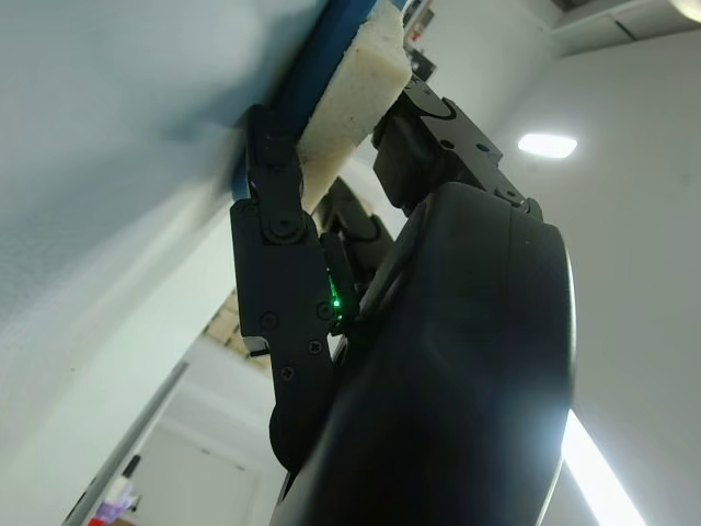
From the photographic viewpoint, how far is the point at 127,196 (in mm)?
79

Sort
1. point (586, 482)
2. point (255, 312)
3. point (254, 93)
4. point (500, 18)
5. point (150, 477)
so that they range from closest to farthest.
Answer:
point (255, 312), point (254, 93), point (586, 482), point (150, 477), point (500, 18)

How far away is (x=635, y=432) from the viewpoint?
1.846 m

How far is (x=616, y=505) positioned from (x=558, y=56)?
496.0cm

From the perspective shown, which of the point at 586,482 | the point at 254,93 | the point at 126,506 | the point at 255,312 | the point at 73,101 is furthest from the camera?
the point at 586,482

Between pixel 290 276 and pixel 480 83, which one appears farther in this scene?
pixel 480 83

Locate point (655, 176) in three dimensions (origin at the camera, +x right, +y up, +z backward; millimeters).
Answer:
(2354, 598, -2393)

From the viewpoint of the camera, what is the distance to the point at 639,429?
72.52 inches

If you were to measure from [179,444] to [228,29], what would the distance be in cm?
420.3

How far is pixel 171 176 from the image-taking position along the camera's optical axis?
0.307 feet

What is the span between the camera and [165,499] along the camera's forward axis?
297.7 cm

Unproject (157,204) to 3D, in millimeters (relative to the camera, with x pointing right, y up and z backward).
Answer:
(-54, 16, -97)

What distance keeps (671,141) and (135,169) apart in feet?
11.616

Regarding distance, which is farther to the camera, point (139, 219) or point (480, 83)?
point (480, 83)

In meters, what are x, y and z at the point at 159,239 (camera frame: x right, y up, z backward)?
(-0.063, 0.006, -0.115)

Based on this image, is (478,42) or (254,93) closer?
(254,93)

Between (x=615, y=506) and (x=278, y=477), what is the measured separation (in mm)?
3262

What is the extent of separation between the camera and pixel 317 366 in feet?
0.233

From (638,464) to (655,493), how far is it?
0.169 m

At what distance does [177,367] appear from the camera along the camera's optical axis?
1.596 m

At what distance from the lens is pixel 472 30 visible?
409.4 cm

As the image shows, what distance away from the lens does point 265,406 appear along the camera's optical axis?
3670 millimetres

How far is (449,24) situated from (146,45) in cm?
509.7
